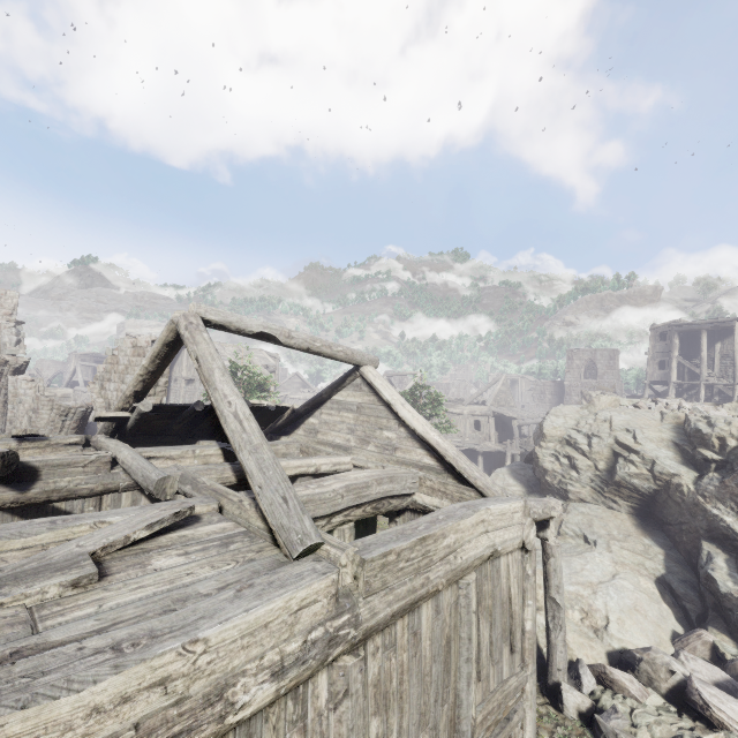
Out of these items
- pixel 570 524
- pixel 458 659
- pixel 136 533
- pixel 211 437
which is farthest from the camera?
pixel 570 524

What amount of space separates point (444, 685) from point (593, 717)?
5655mm

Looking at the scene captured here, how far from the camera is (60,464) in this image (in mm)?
7074

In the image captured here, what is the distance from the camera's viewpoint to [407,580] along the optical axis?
14.3ft

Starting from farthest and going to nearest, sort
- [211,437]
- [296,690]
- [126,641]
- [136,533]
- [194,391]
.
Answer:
[194,391], [211,437], [136,533], [296,690], [126,641]

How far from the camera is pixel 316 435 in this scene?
36.4 ft

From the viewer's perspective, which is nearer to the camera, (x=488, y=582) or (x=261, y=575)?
(x=261, y=575)

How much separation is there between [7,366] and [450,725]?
22.3 m

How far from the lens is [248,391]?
1984cm

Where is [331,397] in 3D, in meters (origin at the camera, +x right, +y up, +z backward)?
(-1.11, -0.84, -10.95)

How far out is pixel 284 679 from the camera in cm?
301

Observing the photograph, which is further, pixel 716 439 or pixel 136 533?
pixel 716 439

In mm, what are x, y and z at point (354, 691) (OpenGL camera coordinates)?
(-140, -3120, -3572)

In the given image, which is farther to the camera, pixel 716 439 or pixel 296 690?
pixel 716 439

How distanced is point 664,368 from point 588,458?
31640 mm

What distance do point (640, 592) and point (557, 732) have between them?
5251 millimetres

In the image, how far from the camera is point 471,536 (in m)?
5.54

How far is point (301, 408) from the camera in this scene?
452 inches

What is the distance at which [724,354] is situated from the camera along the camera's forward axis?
33062mm

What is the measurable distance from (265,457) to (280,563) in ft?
4.28

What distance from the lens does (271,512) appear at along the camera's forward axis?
4207 millimetres

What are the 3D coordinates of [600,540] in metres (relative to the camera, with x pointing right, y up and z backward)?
(8.07, -5.98, -12.88)

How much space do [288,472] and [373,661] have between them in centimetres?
484
